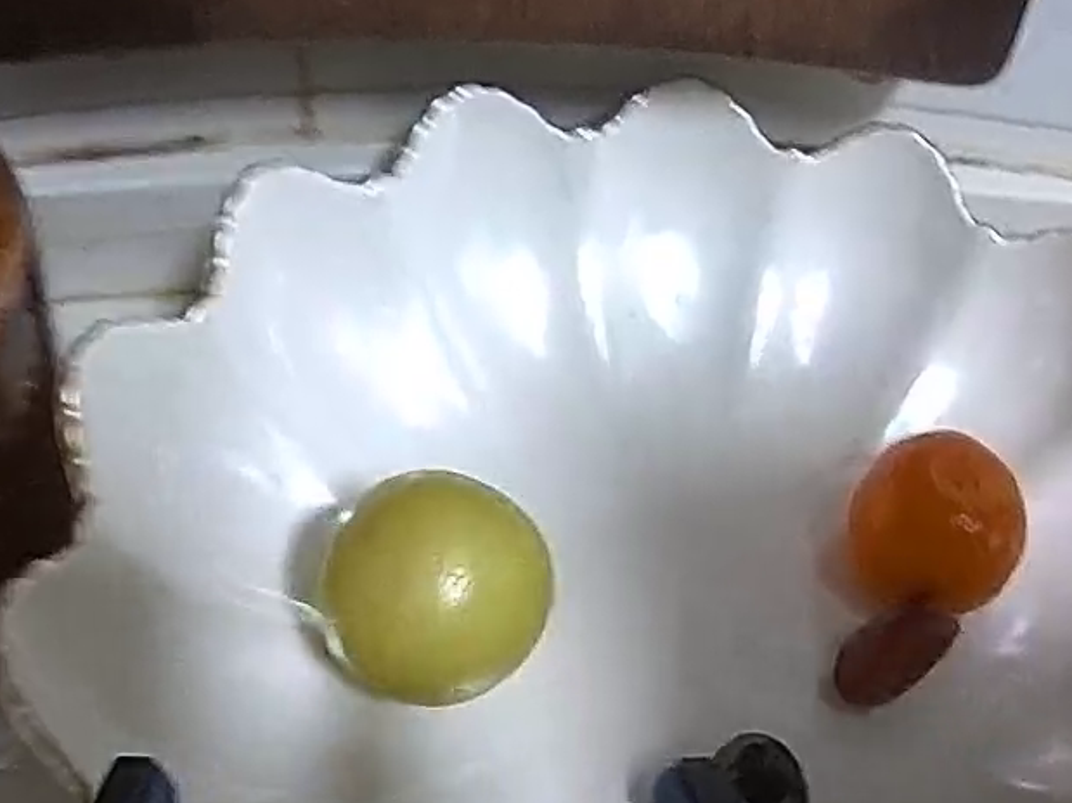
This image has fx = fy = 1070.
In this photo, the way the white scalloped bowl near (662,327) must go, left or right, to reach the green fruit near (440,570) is left.
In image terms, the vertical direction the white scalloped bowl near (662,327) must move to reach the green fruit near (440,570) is down.
